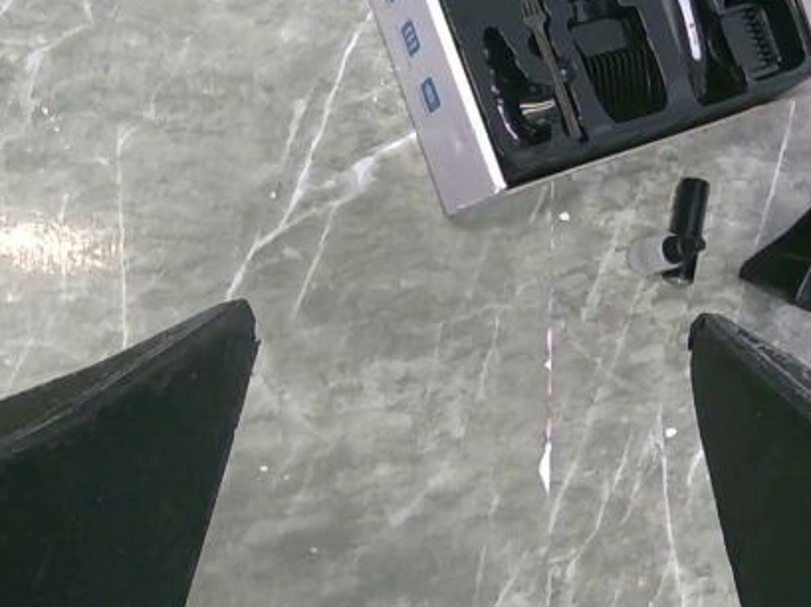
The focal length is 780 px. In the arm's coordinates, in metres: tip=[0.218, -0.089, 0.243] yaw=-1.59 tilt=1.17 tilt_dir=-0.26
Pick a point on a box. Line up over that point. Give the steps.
Box: at (514, 104)
Where the gripper would land: (235, 372)
Gap right in the image ≈ 0.110 m
Gap up in the image ≈ 0.132 m
Image right, in the arm's axes = (cos(yaw), sin(yaw)) = (cos(-1.59), sin(-1.59)) = (-0.019, -1.000)
Image up, in the arm's axes = (-sin(yaw), cos(yaw)) = (1.000, -0.019)
Move = gap right × image right + gap up × image up = 0.110 × (-0.019, -1.000) + 0.132 × (1.000, -0.019) = (0.130, -0.113) m
New position = tip + move = (0.218, -0.089) + (0.130, -0.113) = (0.348, -0.202) m
Length of the move = √(0.130² + (-0.113)²) = 0.172 m
Lined up to begin with (within 0.02 m)? 0.172 ≥ 0.02, so no
